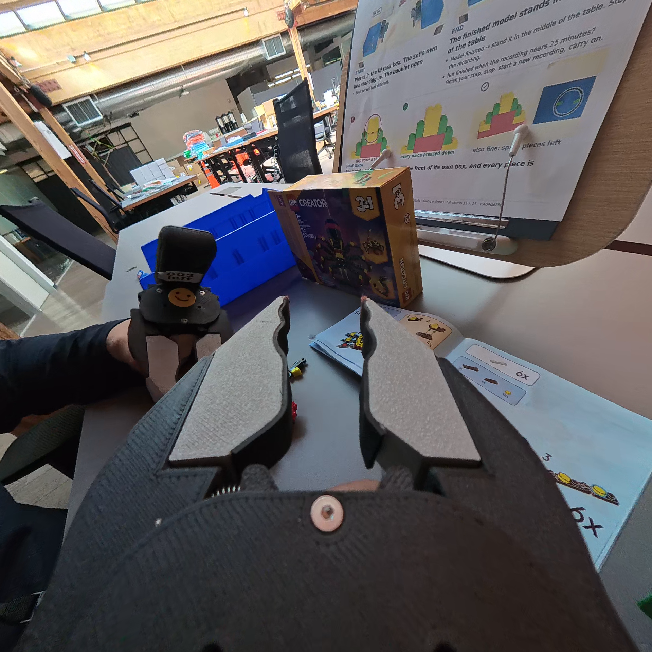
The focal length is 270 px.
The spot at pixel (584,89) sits 19.3 cm from the camera.
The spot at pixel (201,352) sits 26.9 cm from the camera.
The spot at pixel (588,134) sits 19.5 cm from the camera.
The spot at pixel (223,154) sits 470.8 cm from the camera.
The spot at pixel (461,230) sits 26.4 cm from the camera.
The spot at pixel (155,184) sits 288.6 cm from the camera.
